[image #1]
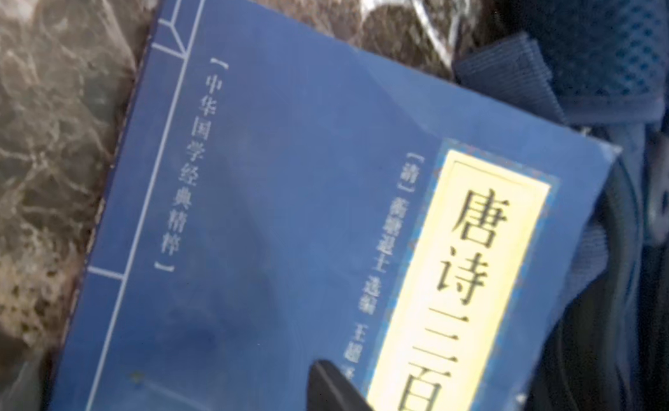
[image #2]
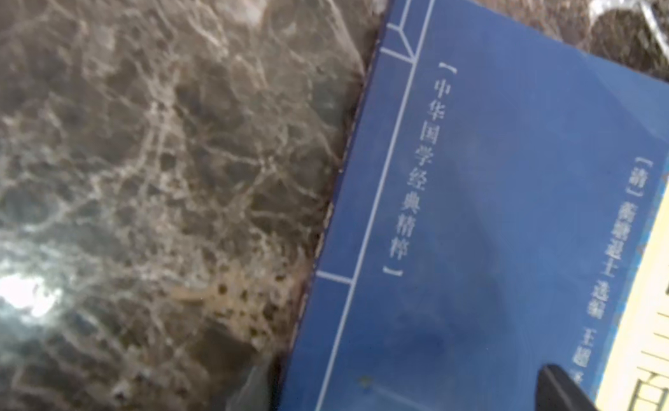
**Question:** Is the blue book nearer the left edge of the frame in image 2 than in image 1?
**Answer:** No.

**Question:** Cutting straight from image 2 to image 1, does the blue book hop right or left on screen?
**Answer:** Left.

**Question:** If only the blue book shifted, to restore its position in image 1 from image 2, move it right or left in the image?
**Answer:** Left.

